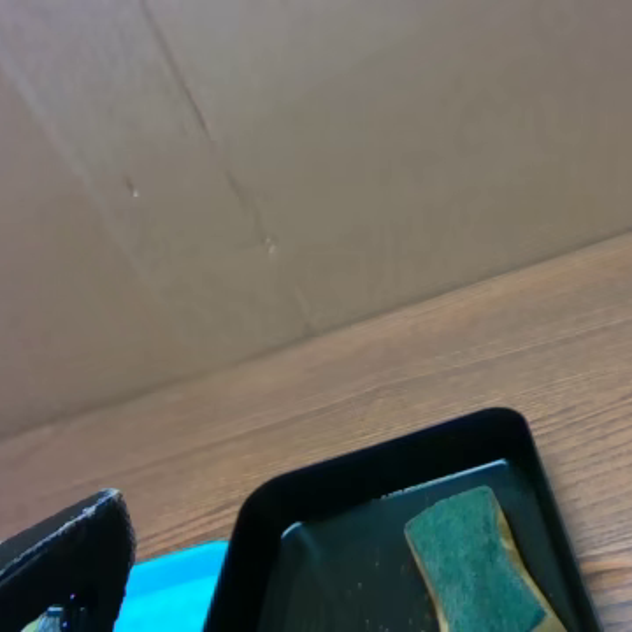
Up or down from the gripper's aim in the wrist cam: how far to the sponge? Reply in plain English.
The up/down move of the end effector in its own frame that lines it up with the sponge is 14.9 cm down.
What is the lateral distance, with direction, from the gripper tips to the sponge? Reply in plain English.
For the fingers to line up with the sponge, the hand should shift 3.7 cm right.
up or down in the cam view to aim at the black tray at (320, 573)
Reply in plain English.
Aiming the end effector at the black tray requires, in the camera image, a move down.
